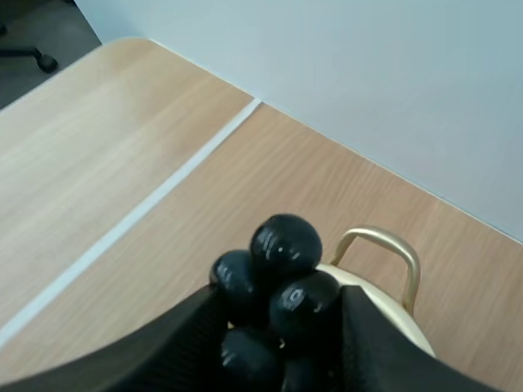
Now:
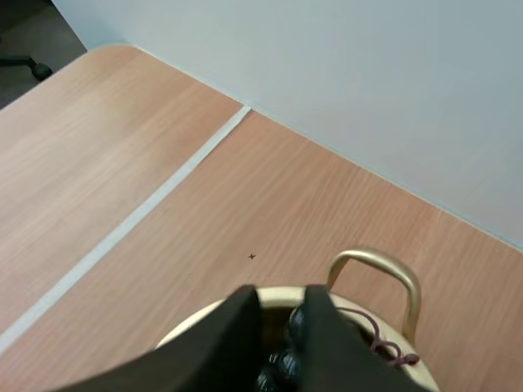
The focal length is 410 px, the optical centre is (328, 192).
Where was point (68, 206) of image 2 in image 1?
[87, 188]
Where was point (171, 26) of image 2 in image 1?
[188, 21]
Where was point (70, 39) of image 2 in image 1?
[79, 32]
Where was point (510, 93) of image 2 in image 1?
[505, 89]
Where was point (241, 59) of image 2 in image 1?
[255, 54]
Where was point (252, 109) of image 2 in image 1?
[263, 101]
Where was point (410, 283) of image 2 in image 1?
[412, 260]
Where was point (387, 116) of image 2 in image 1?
[392, 109]
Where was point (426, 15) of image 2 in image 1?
[431, 16]
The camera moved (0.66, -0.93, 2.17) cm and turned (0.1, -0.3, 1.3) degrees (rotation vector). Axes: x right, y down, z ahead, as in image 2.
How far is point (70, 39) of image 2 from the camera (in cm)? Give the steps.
Match in image 1: (79, 32)
Lens distortion: small
Without the rotation = (79, 32) rotated by (-0.1, 0.3, -1.3) degrees = (79, 39)
Disparity in x = 79 - 70 = 9 px, too small to triangulate
Estimated depth ~ 179.3 cm
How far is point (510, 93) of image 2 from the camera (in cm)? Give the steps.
Match in image 1: (505, 89)
Lens distortion: small
Without the rotation = (505, 89) rotated by (-0.1, 0.3, -1.3) degrees = (505, 86)
Disparity in y = 86 - 93 = -7 px, too small to triangulate
Estimated depth ~ 20.6 cm
